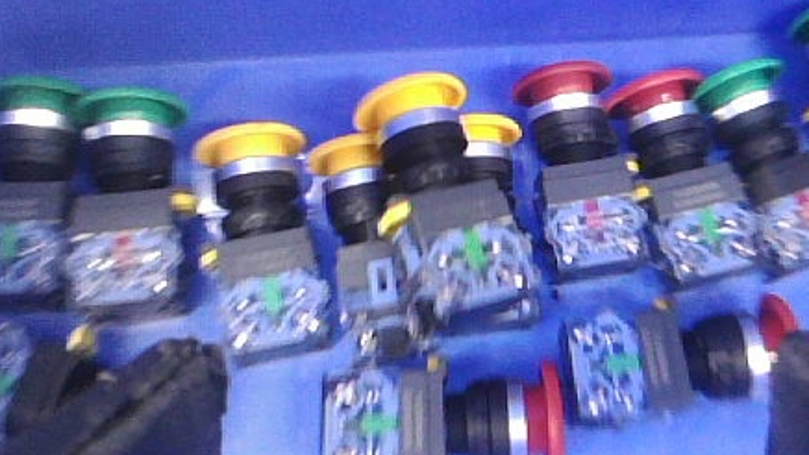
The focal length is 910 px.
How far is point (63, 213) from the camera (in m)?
0.30
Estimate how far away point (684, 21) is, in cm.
35.8
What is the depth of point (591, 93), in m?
0.33
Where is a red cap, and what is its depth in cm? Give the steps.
Pixel: (560, 78)
Endpoints: (513, 90), (610, 71)
Apparent span = sqrt((610 - 513)^2 + (90 - 71)^2) = 99 px
True span: about 3.5 cm
Distance from the camera = focal length * true span / apparent span = 910 * 3.5 / 99 = 32.2 cm
